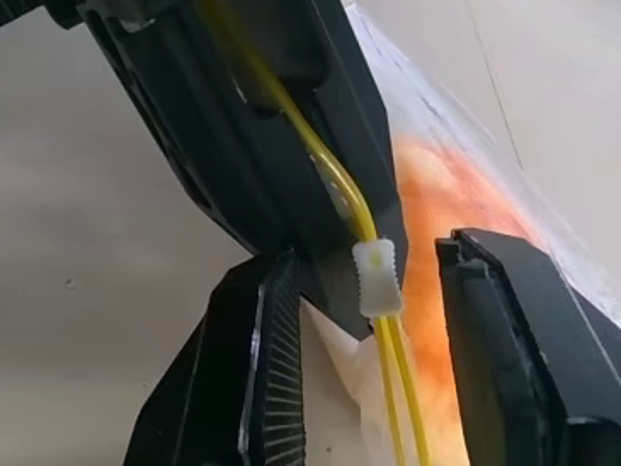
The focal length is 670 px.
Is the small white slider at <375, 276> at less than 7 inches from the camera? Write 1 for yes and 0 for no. 1
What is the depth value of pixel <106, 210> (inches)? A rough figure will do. 5 inches.
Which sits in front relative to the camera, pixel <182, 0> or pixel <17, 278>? Pixel <182, 0>.
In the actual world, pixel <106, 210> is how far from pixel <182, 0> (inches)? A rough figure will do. 2 inches.
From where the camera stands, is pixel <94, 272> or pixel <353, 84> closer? Pixel <353, 84>.
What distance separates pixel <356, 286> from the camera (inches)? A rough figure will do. 5 inches.
